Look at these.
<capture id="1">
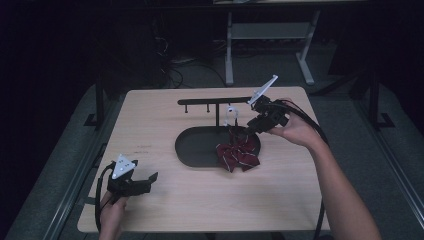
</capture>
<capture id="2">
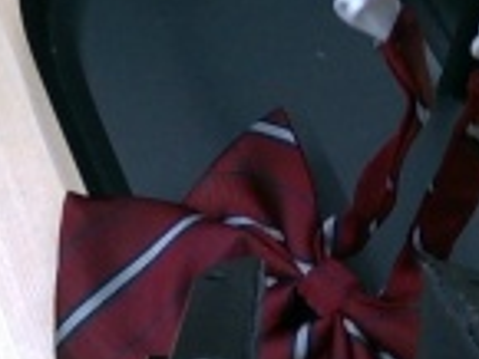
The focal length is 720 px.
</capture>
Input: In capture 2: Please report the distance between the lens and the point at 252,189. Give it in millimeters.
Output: approx. 252 mm
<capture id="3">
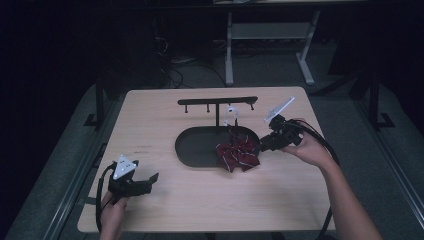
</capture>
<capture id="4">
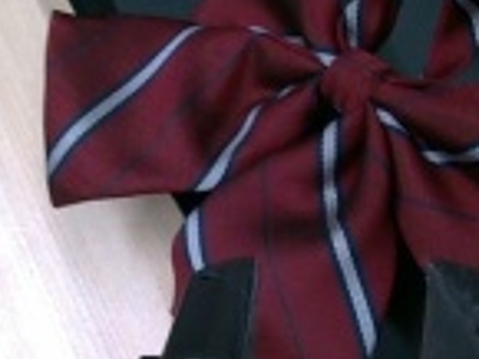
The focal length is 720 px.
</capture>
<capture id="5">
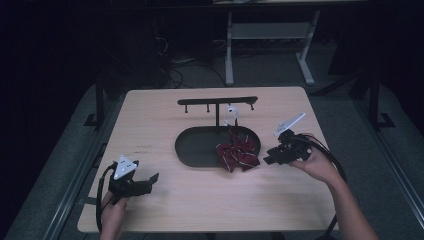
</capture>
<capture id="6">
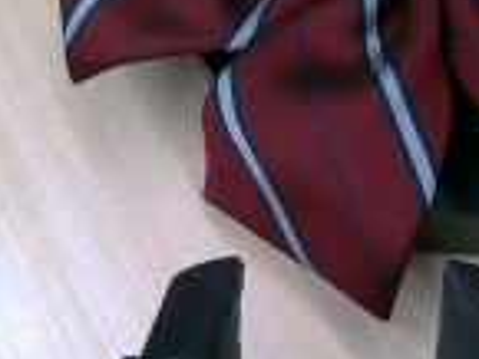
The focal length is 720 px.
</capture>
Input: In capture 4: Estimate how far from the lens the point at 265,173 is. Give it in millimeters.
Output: approx. 198 mm
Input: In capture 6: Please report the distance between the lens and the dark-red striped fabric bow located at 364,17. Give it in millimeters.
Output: approx. 180 mm
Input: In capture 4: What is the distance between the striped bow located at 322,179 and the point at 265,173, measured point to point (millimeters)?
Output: approx. 15 mm
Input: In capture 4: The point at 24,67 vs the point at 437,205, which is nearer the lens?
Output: the point at 437,205
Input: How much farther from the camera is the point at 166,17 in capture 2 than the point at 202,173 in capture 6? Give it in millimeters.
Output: 100 mm
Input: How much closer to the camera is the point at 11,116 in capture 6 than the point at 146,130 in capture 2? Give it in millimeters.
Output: 62 mm
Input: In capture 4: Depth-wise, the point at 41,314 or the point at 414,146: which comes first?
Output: the point at 414,146
